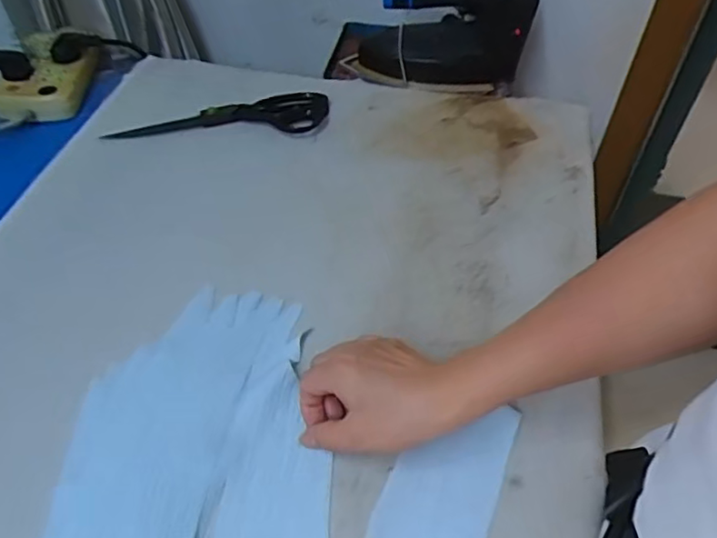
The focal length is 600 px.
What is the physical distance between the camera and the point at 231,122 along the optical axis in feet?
2.468

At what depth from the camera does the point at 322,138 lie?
0.727 metres

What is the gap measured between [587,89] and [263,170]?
68.0cm

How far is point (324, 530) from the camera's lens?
450 millimetres

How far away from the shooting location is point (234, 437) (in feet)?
1.568

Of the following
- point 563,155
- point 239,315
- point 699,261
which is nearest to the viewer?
point 699,261

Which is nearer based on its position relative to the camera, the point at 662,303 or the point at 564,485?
the point at 662,303

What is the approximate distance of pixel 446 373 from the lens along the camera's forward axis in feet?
1.368

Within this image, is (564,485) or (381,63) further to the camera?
(381,63)

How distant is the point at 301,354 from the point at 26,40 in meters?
0.711

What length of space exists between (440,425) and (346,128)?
1.395 feet

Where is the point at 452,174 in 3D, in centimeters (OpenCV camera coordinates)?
(10.7, -10.8, 69.1)

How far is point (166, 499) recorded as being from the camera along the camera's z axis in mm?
445

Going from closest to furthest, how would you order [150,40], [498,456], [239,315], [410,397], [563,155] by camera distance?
[410,397] → [498,456] → [239,315] → [563,155] → [150,40]

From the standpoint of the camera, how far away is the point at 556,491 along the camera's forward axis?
0.451 meters

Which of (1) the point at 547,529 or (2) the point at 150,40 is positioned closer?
(1) the point at 547,529

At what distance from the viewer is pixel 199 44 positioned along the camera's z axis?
136.3 cm

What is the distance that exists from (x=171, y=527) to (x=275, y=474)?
0.083 m

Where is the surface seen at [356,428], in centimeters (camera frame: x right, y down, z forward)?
(-0.1, 11.4, 43.1)

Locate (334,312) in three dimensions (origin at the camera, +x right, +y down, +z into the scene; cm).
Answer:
(-2.2, 4.1, 57.1)

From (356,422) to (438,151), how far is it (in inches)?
15.53

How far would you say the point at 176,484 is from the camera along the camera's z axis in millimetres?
452

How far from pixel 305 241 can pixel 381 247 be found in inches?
3.13
